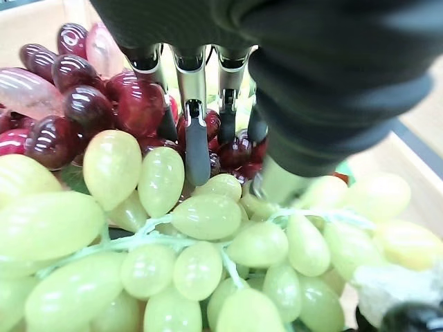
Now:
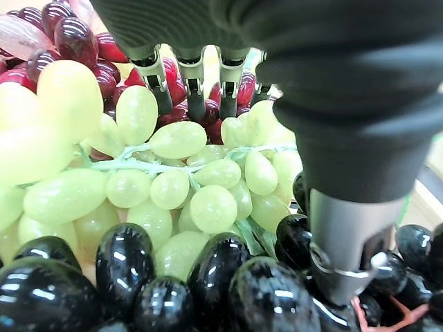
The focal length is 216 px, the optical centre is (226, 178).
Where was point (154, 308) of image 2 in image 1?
out of view
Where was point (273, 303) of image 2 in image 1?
out of view
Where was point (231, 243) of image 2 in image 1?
out of view
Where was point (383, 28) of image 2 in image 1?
on the gripper
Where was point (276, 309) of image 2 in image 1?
out of view
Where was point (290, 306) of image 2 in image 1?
out of view
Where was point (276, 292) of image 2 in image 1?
out of view
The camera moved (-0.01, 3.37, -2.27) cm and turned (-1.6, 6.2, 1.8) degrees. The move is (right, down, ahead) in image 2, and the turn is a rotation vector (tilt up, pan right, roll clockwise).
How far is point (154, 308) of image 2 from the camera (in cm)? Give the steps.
Match in image 1: out of view, so can't triangulate
Depth ≈ 7.0 cm
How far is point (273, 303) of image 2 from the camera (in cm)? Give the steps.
Match in image 1: out of view, so can't triangulate
Depth ≈ 6.5 cm
